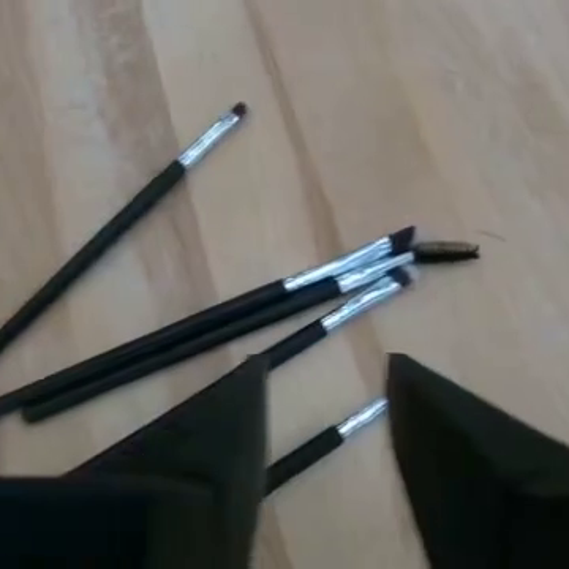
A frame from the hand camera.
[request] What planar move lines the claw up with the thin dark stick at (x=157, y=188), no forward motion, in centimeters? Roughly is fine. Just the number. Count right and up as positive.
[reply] [-5, 3]
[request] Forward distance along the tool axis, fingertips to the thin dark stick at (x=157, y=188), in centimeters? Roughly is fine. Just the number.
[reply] 8
